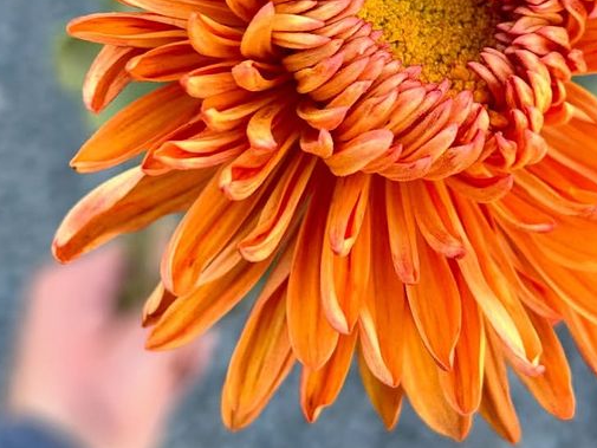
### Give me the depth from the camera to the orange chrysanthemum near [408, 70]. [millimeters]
214

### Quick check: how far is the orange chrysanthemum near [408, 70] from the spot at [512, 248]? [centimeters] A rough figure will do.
3

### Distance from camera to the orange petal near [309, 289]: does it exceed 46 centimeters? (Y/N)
N

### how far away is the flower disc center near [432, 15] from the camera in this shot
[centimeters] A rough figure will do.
22

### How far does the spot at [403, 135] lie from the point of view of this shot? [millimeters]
206

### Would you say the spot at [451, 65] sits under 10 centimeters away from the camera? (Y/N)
N

